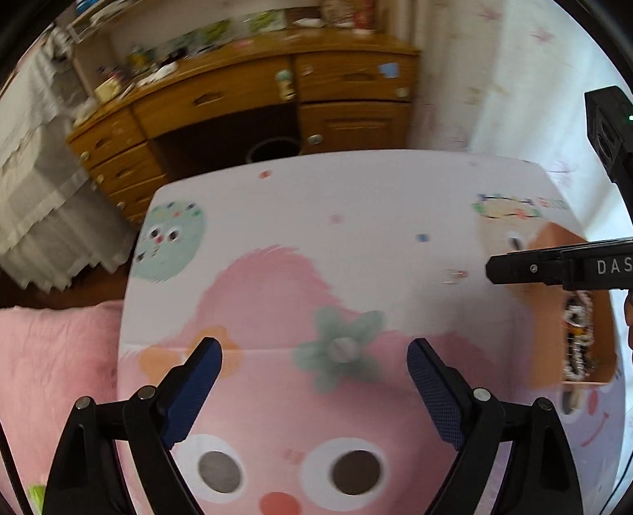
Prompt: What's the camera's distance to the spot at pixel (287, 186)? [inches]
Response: The spot at pixel (287, 186) lies at roughly 11.3 in from the camera.

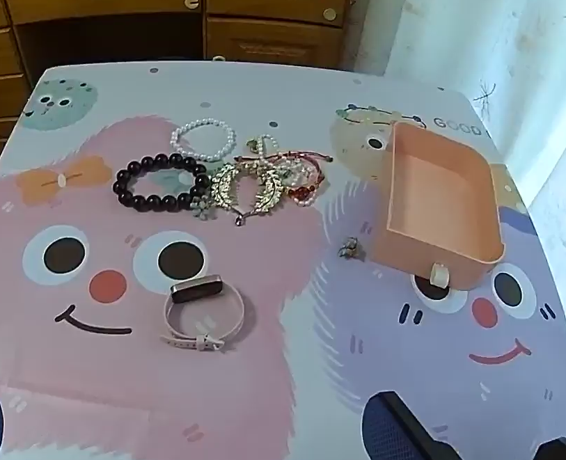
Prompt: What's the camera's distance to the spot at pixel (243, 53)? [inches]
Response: The spot at pixel (243, 53) lies at roughly 40.1 in from the camera.

